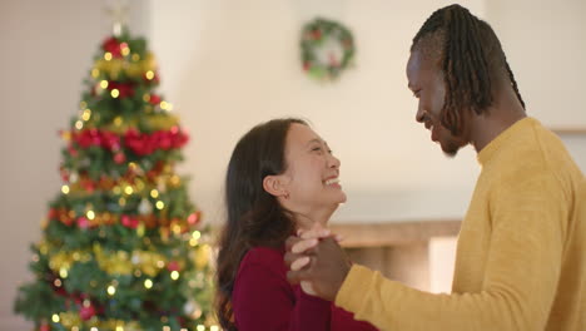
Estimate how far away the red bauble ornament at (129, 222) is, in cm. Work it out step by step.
Edges: (120, 219), (139, 223)
Physical size: about 8.9 cm
Apparent size = sqrt((139 - 120)^2 + (223 - 219)^2) = 19 px
Focal length: about 740 px
Depth = focal length * physical size / apparent size = 740 * 8.9 / 19 = 346.6 cm
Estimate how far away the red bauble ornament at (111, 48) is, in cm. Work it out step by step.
Edges: (113, 36), (113, 56)
Physical size: about 9.6 cm
Apparent size = 56 - 36 = 20 px
Depth = focal length * physical size / apparent size = 740 * 9.6 / 20 = 355.2 cm
